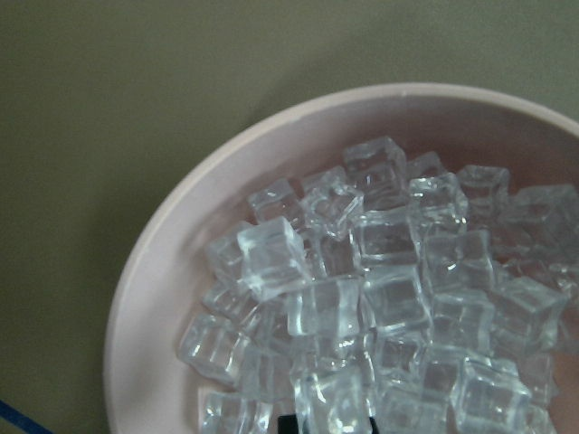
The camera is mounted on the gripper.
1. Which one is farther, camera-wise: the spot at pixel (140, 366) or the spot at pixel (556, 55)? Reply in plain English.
The spot at pixel (556, 55) is deeper.
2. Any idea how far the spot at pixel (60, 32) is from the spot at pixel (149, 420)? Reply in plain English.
198 millimeters or so.
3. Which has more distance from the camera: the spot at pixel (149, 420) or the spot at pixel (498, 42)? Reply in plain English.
The spot at pixel (498, 42), I'd say.
